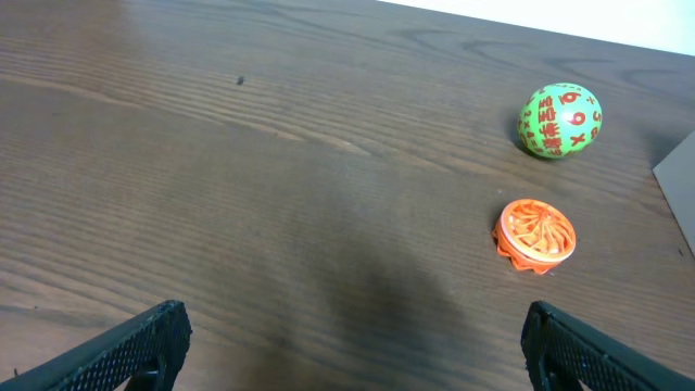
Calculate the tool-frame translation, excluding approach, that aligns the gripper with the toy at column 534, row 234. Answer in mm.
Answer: Right: 128 mm and down: 58 mm.
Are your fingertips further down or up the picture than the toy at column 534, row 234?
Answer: Down.
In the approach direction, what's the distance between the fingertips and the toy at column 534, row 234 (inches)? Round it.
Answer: 5 in.
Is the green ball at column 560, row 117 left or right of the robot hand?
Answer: Right.
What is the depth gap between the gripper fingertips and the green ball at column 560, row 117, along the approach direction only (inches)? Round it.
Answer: 8 in.
